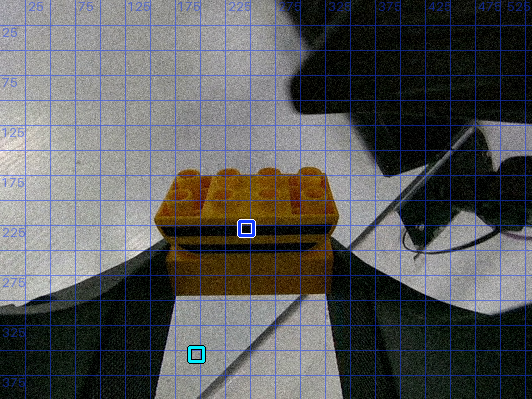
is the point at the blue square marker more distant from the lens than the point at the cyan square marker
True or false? false
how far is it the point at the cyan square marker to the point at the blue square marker roughly 32 centimeters
